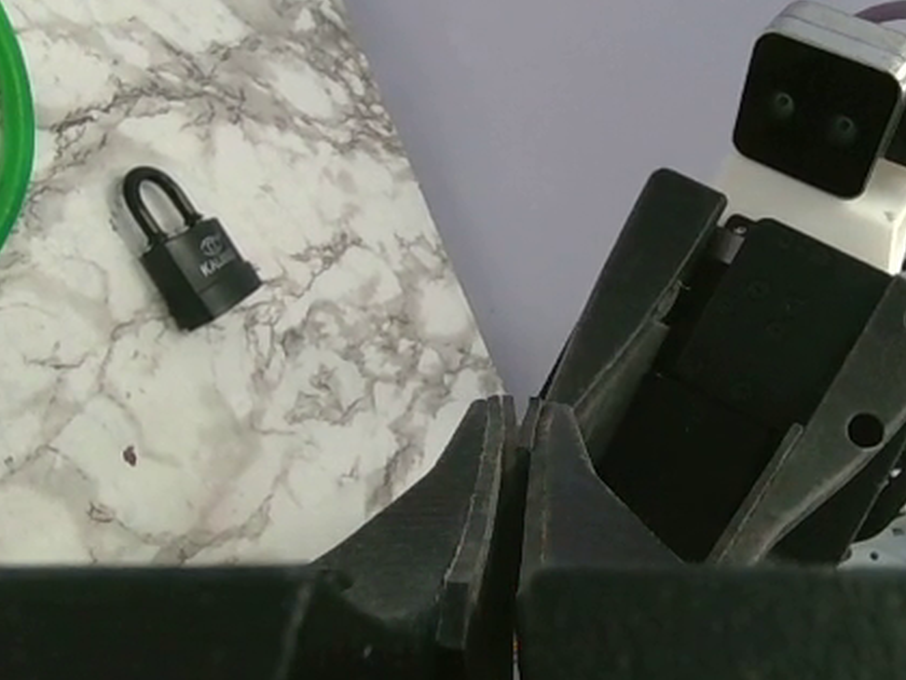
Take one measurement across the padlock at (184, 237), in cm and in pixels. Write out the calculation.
True size ≈ 4.7 cm
Edges: (142, 263), (216, 219)
Size in pixels = √((216 − 142)² + (263 − 219)²) = 86 px
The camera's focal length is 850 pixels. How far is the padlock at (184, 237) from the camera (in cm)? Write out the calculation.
Distance from the camera = focal length × true size / size in pixels = 850 × 4.7 / 86 = 46.5 cm
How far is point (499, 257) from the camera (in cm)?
83.7
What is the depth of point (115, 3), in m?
0.494
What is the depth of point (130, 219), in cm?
44.8
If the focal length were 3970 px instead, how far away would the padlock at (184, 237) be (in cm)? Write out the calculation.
Distance from the camera = focal length × true size / size in pixels = 3970 × 4.7 / 86 = 217.0 cm
